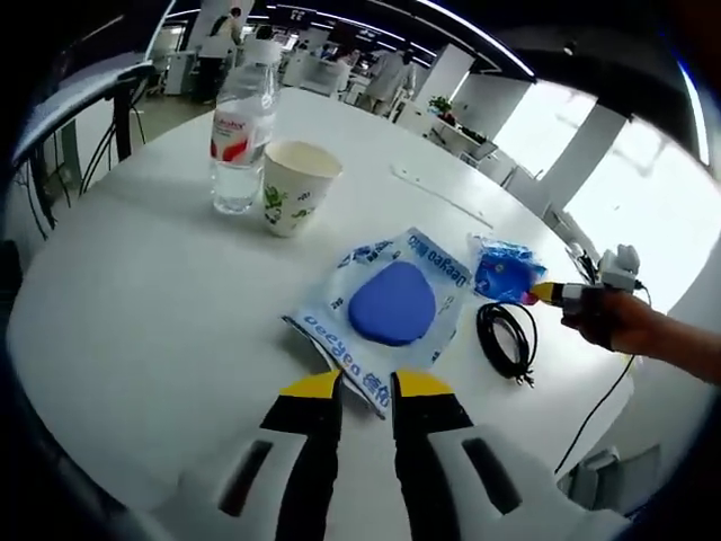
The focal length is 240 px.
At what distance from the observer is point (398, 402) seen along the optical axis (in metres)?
0.079

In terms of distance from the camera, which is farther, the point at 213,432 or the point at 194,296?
the point at 194,296

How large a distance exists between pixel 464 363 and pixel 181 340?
0.261 m

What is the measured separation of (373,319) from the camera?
7.94 inches

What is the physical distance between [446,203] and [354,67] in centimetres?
298.6

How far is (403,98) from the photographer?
2412mm

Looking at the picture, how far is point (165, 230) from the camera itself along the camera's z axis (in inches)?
6.65

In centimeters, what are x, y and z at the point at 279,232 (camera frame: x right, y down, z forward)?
(-8.7, -3.6, 22.4)

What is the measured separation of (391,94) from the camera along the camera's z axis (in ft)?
6.946

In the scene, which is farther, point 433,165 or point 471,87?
point 471,87

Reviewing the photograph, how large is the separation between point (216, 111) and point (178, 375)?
20.8 centimetres

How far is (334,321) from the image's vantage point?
0.611ft

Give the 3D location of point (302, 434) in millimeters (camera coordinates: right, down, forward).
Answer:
(-22, 57, 65)

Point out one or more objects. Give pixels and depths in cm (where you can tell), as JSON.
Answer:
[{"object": "small blue packet", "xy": [504, 271], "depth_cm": 31.1}, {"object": "water bottle", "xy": [240, 134]}, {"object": "white table", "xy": [145, 327]}, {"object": "paper cup", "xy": [295, 186], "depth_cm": 18.4}, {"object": "thin white strip", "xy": [439, 194], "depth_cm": 49.8}, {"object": "coiled black cable", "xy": [507, 336]}]

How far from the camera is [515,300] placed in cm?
31.0

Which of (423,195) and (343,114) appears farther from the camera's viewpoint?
(343,114)

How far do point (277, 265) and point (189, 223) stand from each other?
10.8 cm

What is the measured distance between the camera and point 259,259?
0.202 meters
